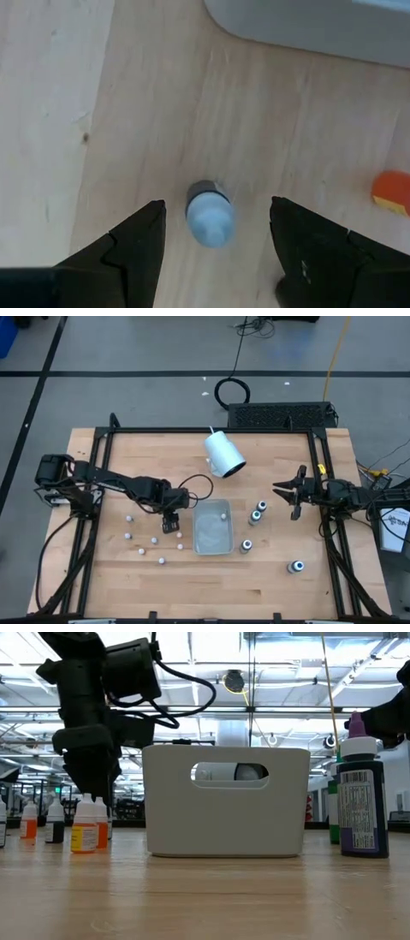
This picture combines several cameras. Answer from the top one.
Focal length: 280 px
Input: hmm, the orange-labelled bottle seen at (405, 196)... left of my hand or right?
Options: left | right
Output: right
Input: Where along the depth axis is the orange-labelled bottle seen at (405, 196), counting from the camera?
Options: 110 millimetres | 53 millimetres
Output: 110 millimetres
